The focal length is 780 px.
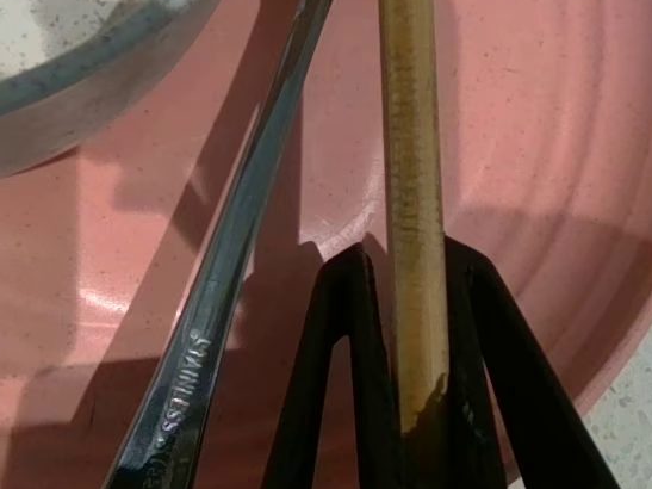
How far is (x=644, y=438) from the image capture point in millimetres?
154

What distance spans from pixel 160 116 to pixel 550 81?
7.6cm

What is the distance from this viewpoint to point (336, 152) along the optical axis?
0.14 meters

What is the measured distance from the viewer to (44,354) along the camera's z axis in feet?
0.42

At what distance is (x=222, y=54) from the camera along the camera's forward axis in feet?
0.46

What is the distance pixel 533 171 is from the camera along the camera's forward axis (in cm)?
15.4

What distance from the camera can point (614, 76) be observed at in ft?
0.50

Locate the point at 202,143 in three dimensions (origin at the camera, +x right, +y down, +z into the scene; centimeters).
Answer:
(-2.2, -1.8, 13.9)

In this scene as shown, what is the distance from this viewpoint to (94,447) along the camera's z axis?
12.6 cm

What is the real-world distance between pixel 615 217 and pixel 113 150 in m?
0.09

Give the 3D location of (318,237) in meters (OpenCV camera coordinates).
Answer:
(-0.002, -0.001, 0.143)

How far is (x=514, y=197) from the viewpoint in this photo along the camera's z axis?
0.15 metres

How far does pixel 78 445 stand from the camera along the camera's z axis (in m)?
0.13

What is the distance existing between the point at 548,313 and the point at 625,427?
1.30 inches

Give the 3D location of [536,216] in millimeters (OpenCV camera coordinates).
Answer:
(41, -5, 151)

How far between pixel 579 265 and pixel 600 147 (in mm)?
24

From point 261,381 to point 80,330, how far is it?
3.2cm
